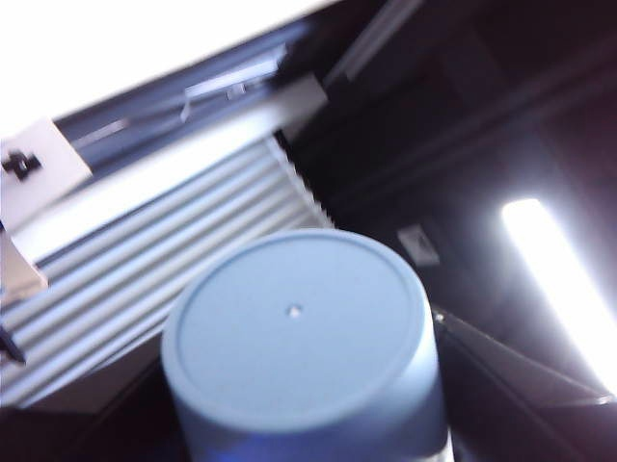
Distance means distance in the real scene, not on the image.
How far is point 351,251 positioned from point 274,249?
0.64 inches

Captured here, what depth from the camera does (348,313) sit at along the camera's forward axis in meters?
0.075

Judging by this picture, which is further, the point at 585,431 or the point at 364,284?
the point at 364,284

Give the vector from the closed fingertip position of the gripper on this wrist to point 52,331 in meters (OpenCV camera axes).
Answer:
(-0.843, 0.295, 1.278)

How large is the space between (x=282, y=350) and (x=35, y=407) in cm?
3.5

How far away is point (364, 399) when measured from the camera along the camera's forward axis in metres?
0.060

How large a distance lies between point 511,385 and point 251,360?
0.133 ft

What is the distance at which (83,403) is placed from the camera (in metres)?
0.066

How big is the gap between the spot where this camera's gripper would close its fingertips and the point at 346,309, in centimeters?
5.9

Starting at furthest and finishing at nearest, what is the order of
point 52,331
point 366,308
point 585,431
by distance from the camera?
point 52,331 > point 366,308 > point 585,431

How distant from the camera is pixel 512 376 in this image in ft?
0.228

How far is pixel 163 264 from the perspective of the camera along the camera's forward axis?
5.016 ft

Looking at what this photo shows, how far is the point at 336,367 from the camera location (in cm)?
6.5

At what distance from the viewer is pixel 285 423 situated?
5.8 centimetres

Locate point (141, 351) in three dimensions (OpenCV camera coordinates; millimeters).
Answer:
(-32, 22, 82)

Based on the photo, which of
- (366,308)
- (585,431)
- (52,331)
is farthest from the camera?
(52,331)

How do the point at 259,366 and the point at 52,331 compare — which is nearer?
the point at 259,366

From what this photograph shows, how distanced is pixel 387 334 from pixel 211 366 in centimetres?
2.8

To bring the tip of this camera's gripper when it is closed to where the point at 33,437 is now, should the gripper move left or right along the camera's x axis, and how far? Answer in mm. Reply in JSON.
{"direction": "left", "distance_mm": 35}

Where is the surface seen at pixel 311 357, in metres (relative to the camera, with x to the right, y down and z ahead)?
(-0.001, 0.019, 0.067)

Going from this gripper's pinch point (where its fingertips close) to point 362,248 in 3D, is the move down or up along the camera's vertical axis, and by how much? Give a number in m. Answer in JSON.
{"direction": "up", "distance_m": 0.023}

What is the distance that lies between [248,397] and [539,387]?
0.043 metres

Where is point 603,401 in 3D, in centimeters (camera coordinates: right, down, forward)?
(3.7, 2.2, 5.7)

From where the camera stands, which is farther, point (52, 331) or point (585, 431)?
point (52, 331)

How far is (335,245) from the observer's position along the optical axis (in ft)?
0.296

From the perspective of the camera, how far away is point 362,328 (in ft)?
0.235

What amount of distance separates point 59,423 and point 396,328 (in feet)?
0.160
